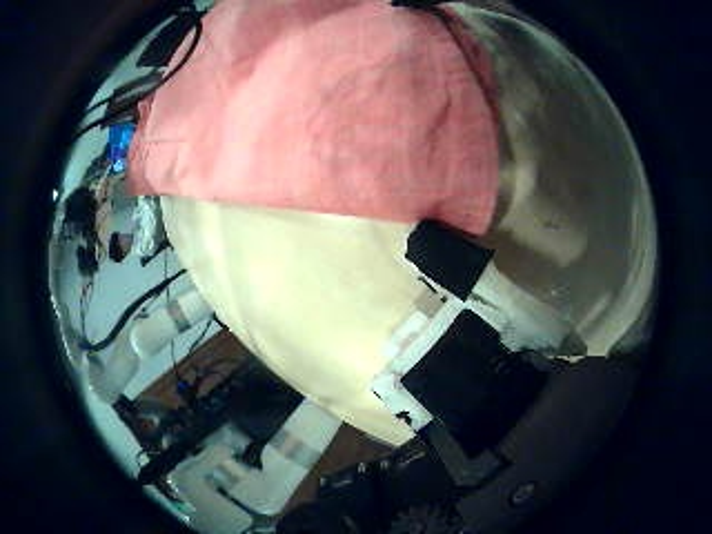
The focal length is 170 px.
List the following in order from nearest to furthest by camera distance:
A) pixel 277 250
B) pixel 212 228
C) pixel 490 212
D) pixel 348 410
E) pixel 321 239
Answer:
pixel 490 212, pixel 321 239, pixel 277 250, pixel 212 228, pixel 348 410

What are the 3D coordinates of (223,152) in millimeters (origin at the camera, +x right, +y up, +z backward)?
(-96, 84, -93)

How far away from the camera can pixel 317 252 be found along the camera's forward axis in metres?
0.095

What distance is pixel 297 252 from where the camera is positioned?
10.3 cm

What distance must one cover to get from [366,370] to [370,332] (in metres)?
0.049

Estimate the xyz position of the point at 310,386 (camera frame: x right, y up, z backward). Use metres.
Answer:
(-0.058, -0.184, -0.211)

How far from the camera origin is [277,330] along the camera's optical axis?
171 mm

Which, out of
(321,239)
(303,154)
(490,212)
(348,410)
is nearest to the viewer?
(490,212)

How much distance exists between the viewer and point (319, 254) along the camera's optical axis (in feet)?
0.311

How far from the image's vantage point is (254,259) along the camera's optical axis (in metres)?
0.133

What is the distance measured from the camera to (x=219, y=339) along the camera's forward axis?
1.346 m

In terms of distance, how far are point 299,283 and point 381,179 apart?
0.283ft

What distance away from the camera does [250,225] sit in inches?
4.63

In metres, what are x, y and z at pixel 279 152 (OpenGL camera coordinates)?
(-0.036, 0.057, -0.073)

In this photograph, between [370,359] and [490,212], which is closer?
[490,212]

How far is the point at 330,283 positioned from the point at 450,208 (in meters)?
0.074

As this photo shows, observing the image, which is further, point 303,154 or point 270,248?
point 270,248

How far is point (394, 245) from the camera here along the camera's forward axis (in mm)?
72

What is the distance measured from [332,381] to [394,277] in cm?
15.9

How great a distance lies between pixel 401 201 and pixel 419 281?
0.036m

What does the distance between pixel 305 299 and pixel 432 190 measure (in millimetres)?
104

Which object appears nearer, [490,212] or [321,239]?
[490,212]

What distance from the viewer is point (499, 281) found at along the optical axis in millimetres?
55
